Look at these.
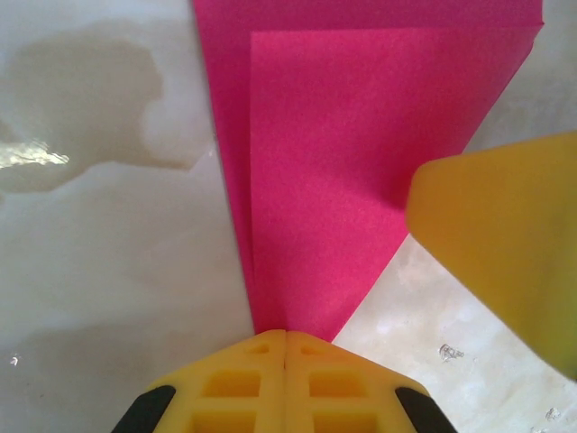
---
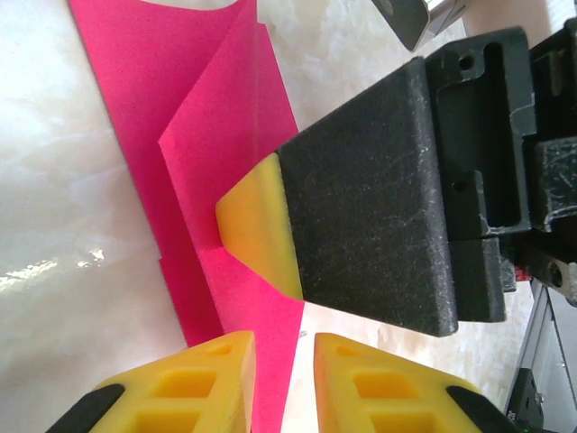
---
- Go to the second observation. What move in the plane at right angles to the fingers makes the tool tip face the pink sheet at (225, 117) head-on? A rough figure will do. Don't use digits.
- Left: three centimetres, up: four centimetres.
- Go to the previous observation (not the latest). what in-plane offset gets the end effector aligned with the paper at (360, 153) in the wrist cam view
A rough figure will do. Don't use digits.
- Right: two centimetres, up: five centimetres.
